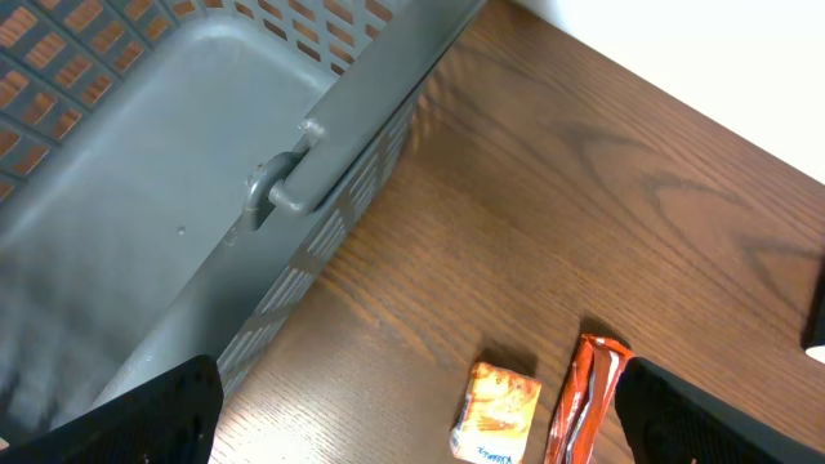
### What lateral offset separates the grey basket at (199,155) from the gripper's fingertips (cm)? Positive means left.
19.7

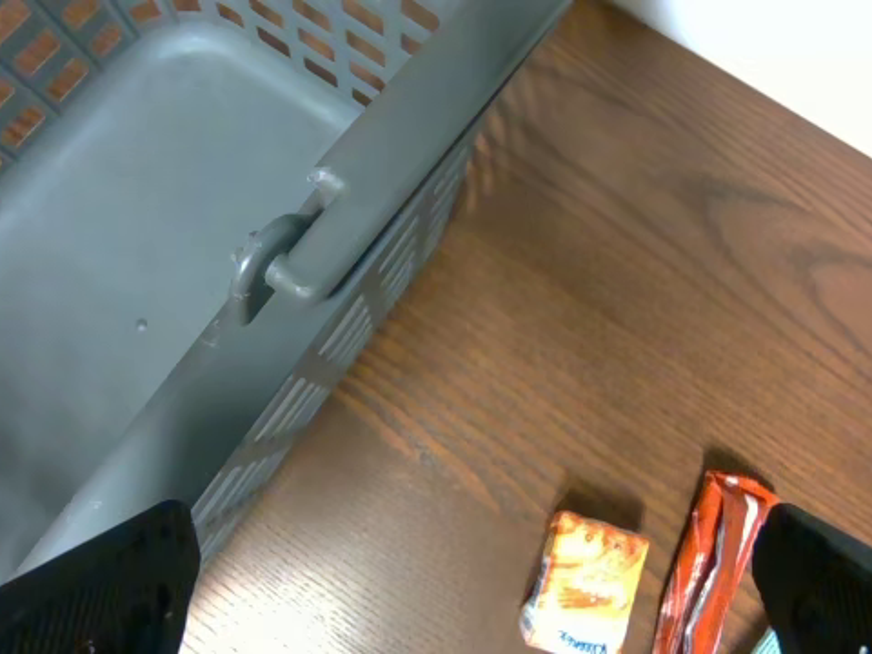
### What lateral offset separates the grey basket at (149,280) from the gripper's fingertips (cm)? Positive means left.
17.9

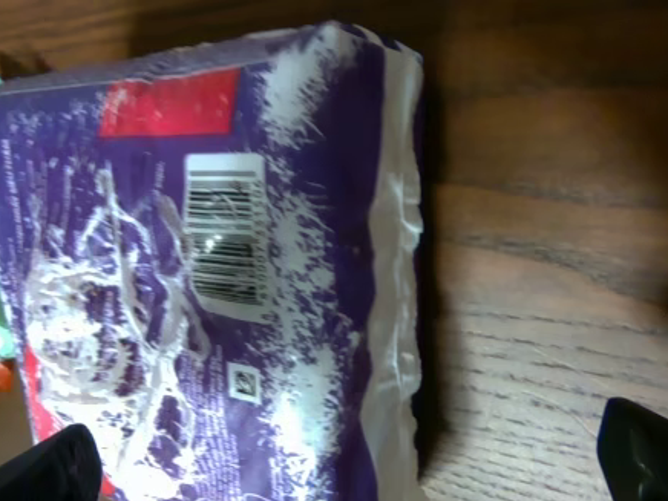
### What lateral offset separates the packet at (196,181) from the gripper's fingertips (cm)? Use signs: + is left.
2.6

